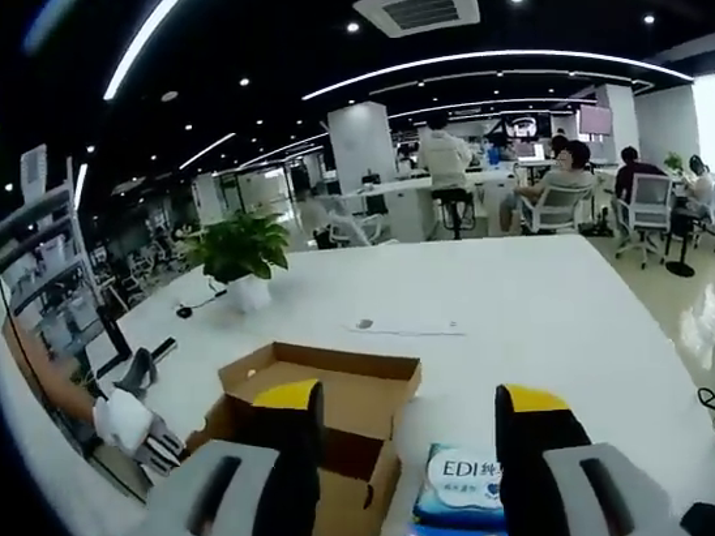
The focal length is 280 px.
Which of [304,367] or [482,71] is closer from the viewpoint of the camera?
[304,367]

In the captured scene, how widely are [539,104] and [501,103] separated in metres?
0.907

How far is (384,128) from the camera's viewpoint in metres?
5.358

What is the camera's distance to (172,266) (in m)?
4.643

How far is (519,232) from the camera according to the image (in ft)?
8.195

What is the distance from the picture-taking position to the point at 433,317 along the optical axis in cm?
62.2

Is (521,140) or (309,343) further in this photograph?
(521,140)

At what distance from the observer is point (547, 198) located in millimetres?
1785

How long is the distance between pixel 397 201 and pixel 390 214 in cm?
19.7

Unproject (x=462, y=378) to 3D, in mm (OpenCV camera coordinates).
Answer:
(176, 194, 424)

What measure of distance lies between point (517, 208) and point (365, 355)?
262.2 centimetres

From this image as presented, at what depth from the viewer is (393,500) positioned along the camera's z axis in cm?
25.5

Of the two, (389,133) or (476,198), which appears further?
(389,133)

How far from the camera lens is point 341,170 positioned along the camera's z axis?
5675mm

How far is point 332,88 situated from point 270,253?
405.2 cm

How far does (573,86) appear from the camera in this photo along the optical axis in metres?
3.594

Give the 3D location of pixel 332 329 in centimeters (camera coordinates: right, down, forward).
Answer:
(-6.6, 15.3, 68.0)
